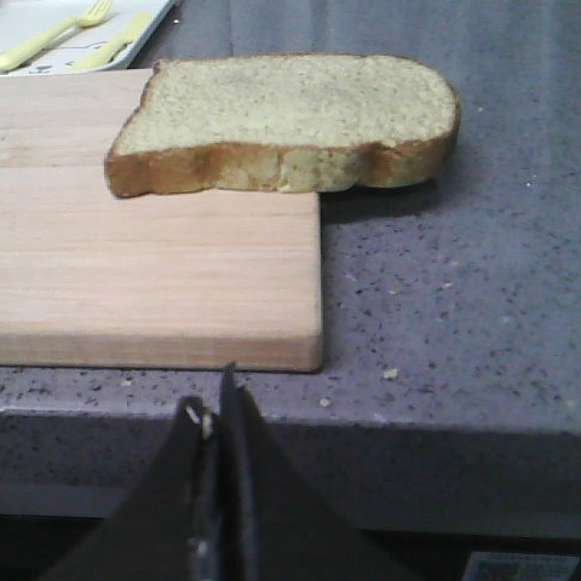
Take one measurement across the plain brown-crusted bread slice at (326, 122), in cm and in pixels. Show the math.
Real size ≈ 13.8 cm
Opposite edges: (121, 128), (457, 119)
Apparent size = √((457 − 121)² + (128 − 119)²) = 336 px
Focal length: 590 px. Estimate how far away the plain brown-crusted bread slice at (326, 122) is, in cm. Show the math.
Distance = focal length × real size ÷ apparent size = 590 × 13.8 ÷ 336 = 24.2 cm
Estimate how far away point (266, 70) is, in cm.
29.9
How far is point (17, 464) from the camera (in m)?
0.190
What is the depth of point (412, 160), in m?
0.228
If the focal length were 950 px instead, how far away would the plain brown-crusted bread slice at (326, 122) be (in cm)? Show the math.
Distance = focal length × real size ÷ apparent size = 950 × 13.8 ÷ 336 = 39.0 cm
